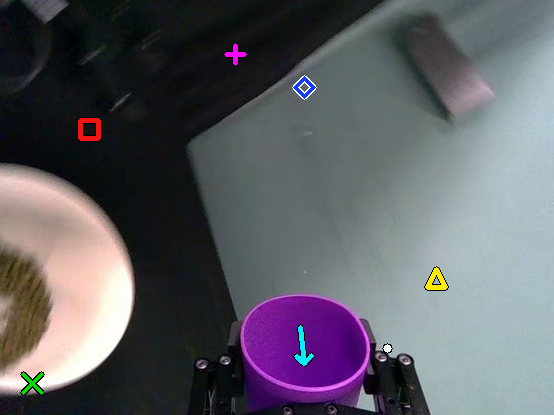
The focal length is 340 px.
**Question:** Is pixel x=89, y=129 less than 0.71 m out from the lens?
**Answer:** yes

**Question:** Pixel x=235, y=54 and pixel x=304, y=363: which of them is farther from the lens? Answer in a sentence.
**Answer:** Pixel x=235, y=54 is further.

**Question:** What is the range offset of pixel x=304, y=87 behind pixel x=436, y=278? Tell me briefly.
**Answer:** 0.221 m, approximately.

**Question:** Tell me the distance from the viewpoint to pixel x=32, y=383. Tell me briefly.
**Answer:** Estimated at 0.172 m.

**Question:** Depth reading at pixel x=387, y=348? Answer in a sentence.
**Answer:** It's roughly 0.692 m from the lens.

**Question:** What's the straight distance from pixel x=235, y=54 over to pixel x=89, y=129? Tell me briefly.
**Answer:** ~0.523 m

